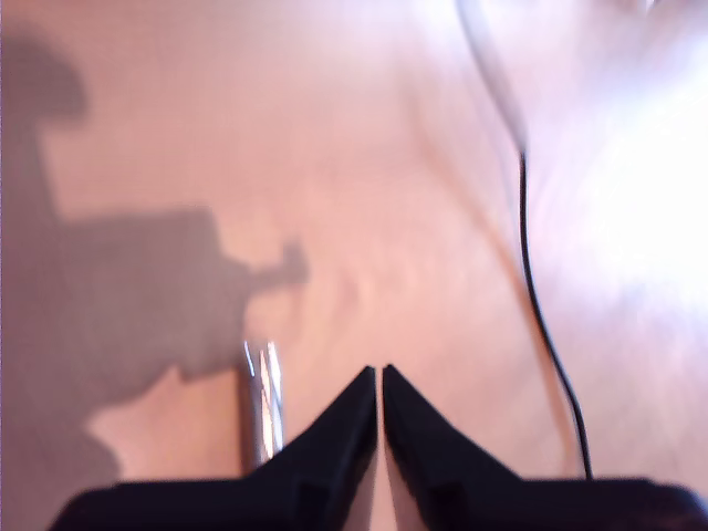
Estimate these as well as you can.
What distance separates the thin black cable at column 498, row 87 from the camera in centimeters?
33.3 cm
